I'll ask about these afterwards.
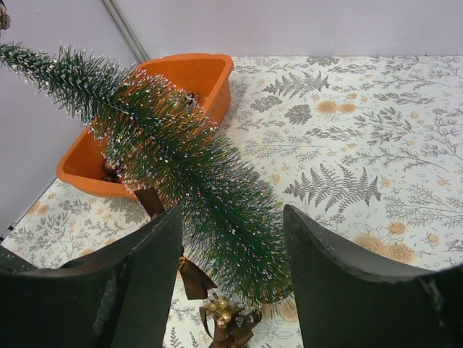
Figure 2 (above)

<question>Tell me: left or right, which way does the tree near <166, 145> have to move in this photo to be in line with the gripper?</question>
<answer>Right.</answer>
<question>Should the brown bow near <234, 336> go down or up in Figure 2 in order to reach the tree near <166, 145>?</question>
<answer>Up.</answer>
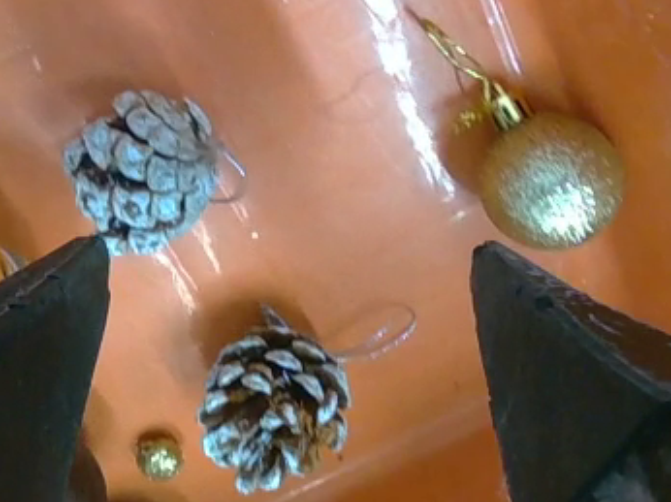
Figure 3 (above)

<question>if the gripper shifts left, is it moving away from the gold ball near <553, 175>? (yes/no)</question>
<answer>Yes.</answer>
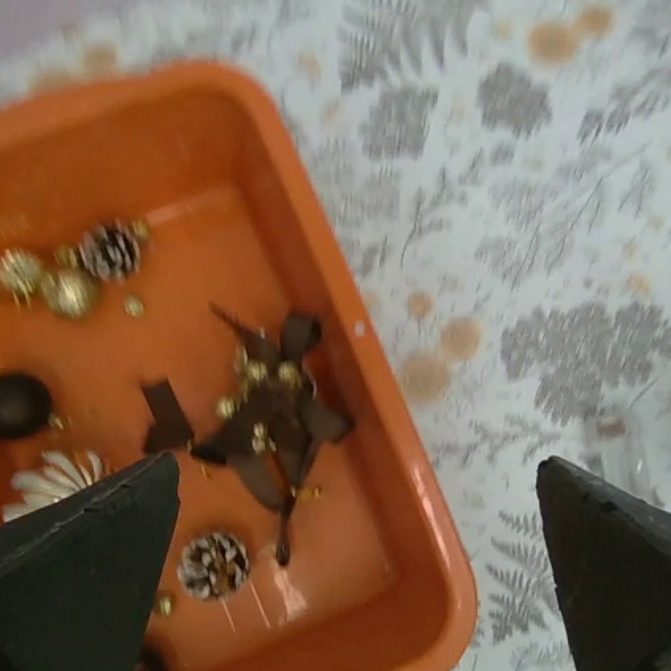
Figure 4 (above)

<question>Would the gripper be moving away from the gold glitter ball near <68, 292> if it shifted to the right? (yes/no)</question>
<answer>Yes.</answer>
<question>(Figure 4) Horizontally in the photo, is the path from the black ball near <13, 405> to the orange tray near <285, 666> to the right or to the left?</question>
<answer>Right.</answer>
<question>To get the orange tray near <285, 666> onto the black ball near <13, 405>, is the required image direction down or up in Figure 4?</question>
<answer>Up.</answer>
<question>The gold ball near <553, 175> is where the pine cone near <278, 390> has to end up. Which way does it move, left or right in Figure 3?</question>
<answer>Right.</answer>
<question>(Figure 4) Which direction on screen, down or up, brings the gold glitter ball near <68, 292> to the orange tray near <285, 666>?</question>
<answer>Down.</answer>
